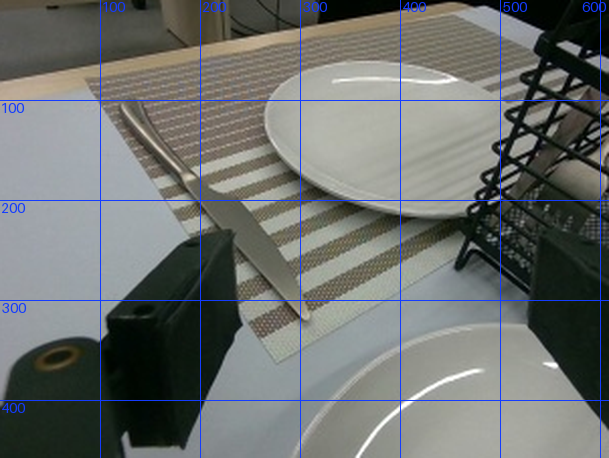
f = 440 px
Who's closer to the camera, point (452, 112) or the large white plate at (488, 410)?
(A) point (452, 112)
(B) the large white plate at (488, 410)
(B) the large white plate at (488, 410)
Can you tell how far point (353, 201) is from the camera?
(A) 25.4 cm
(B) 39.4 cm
(A) 25.4 cm
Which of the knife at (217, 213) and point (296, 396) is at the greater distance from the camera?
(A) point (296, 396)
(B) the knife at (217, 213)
(B) the knife at (217, 213)
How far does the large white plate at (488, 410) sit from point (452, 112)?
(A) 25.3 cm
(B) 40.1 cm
(A) 25.3 cm
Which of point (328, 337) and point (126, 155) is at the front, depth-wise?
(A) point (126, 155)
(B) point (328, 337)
(B) point (328, 337)
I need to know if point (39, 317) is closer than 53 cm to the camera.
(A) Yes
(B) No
(A) Yes
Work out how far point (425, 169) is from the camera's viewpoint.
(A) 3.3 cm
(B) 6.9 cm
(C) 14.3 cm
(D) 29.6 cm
(D) 29.6 cm
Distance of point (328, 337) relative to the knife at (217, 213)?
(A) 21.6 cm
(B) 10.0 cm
(B) 10.0 cm
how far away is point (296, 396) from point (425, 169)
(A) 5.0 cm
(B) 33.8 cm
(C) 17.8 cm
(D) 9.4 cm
(C) 17.8 cm
